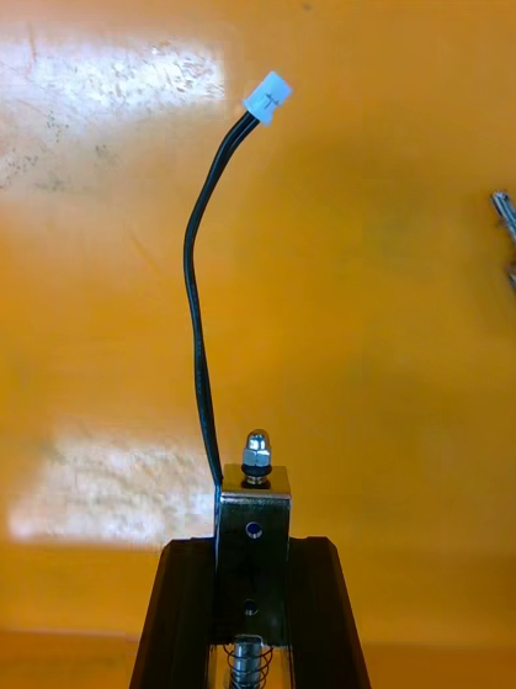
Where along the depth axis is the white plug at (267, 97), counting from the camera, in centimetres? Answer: It's about 14.5cm away.
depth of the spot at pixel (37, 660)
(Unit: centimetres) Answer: Approximately 21.8cm.
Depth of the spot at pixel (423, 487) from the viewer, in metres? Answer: About 0.196m.
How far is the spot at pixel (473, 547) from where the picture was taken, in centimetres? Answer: 20.7cm or so.
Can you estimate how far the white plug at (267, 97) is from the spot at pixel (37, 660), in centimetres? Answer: roughly 24.9cm
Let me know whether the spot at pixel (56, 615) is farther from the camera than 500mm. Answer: No
